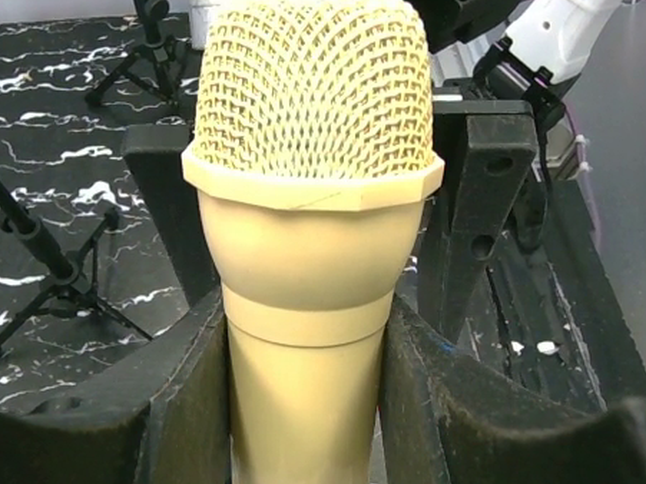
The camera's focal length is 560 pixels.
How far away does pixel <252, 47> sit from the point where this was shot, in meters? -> Roughly 0.091 metres
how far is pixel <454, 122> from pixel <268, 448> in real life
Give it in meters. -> Roughly 0.110 metres
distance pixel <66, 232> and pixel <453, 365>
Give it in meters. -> Roughly 0.531 metres
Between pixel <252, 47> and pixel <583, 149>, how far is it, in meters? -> Roughly 0.634 metres
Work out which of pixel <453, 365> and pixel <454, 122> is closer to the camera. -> Pixel <453, 365>
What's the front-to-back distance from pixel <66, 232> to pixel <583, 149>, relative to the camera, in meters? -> Roughly 0.094 metres
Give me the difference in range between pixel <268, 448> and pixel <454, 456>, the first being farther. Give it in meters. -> Roughly 0.056 metres
